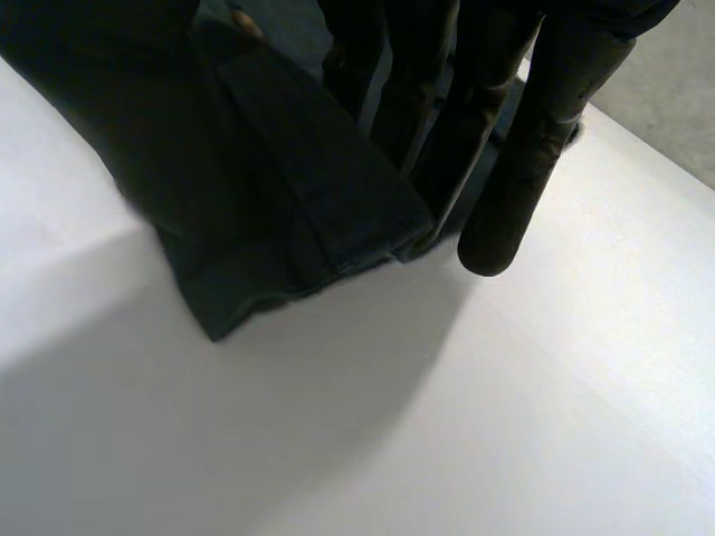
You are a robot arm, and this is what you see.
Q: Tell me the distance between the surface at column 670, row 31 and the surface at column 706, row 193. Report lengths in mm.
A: 202
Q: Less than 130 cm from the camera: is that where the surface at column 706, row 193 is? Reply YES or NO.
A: YES.
